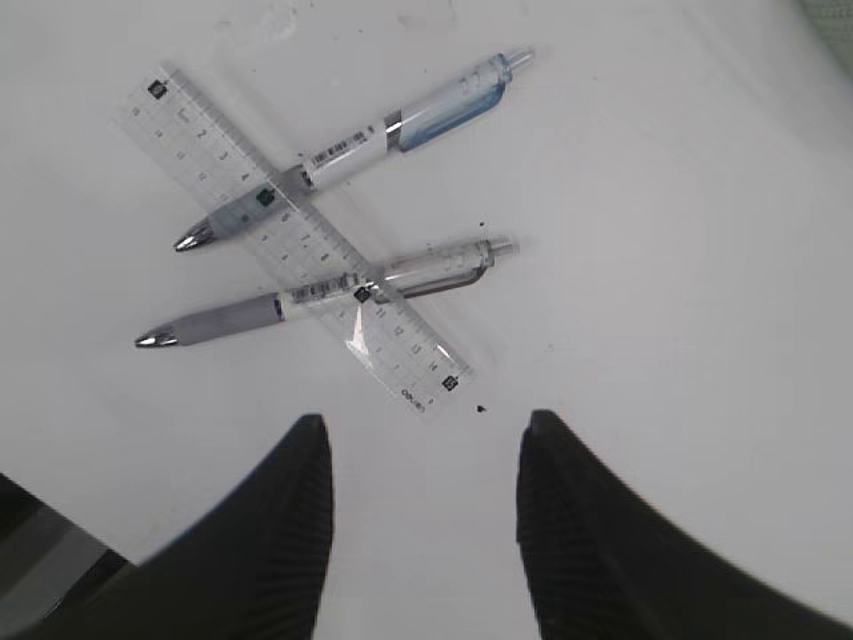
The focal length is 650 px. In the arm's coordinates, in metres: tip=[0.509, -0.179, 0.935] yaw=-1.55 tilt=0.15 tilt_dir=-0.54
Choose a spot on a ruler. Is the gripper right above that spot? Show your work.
Ruler: pixel (296, 239)
Where the gripper would land: (386, 253)
Offset right in the picture ≈ -0.034 m
Offset up in the picture ≈ 0.008 m
Picture right, in the arm's axes = (cos(yaw), sin(yaw)) = (cos(-1.55), sin(-1.55)) = (0.021, -1.000)
Picture up, in the arm's axes = (-sin(yaw), cos(yaw)) = (1.000, 0.021)
Move = offset right × picture right + offset up × picture up = -0.034 × (0.021, -1.000) + 0.008 × (1.000, 0.021) = (0.007, 0.034) m
Goal = tip + move = (0.509, -0.179) + (0.007, 0.034) = (0.516, -0.145) m
Length of the move = √(0.007² + 0.034²) = 0.035 m
Lined up (within 0.02 m)? 0.035 ≥ 0.02, so no
